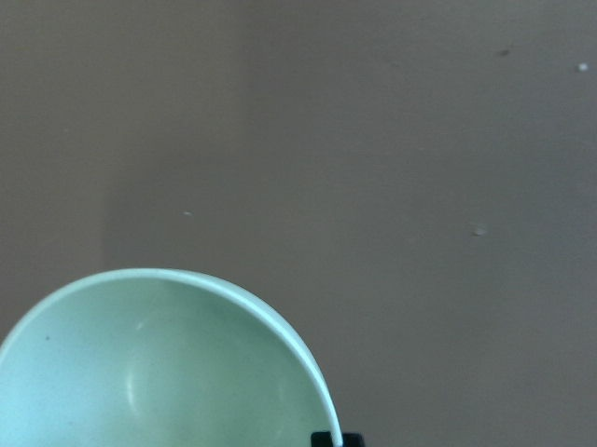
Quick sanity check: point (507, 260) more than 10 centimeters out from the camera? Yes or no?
Yes

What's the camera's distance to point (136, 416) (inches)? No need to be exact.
About 7 inches

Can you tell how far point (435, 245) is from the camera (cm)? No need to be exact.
About 23 centimeters

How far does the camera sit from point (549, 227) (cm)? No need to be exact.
About 22 centimeters

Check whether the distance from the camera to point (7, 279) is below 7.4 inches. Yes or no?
No

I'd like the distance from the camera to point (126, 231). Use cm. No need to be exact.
About 27 centimeters

